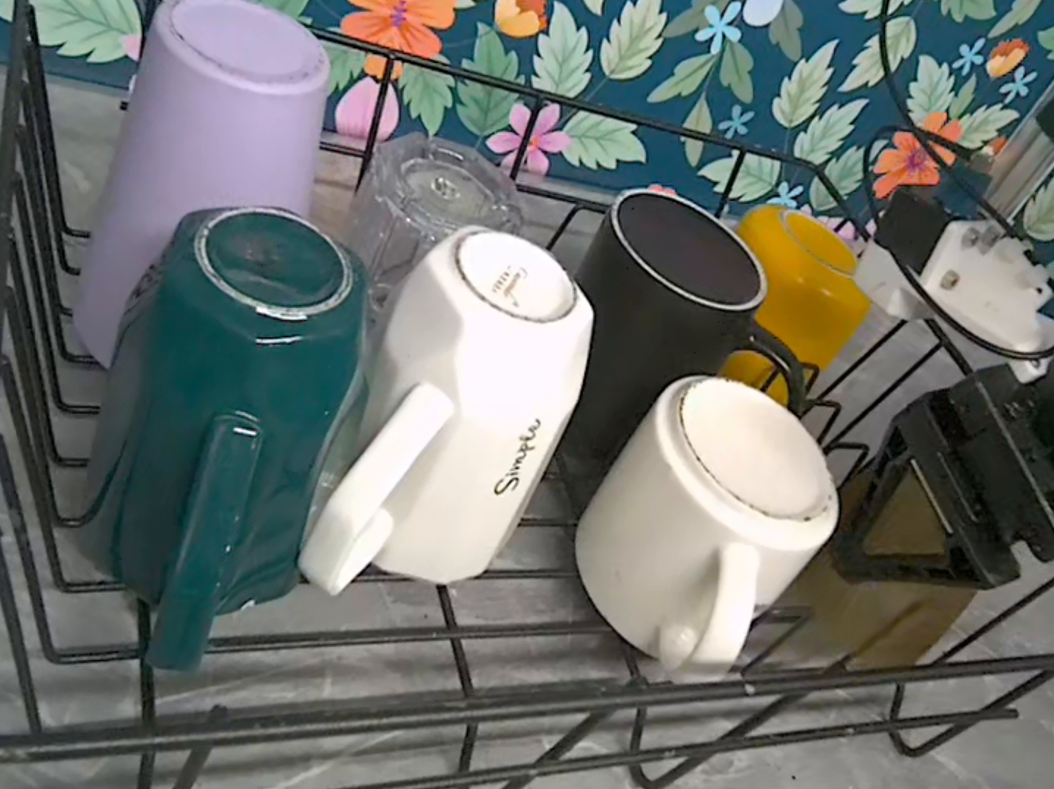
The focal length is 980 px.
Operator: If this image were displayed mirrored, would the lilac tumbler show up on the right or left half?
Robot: Right
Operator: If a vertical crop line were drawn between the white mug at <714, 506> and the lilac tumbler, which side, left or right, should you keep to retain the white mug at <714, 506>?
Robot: Right
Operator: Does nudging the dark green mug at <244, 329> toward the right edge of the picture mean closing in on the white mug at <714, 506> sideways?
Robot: Yes
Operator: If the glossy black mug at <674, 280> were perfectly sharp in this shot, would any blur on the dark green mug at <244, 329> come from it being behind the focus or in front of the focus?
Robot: In front of the focus
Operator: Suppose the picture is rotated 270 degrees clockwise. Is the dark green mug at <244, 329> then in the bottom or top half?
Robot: Bottom
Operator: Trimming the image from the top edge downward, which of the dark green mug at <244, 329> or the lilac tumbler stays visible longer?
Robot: The dark green mug
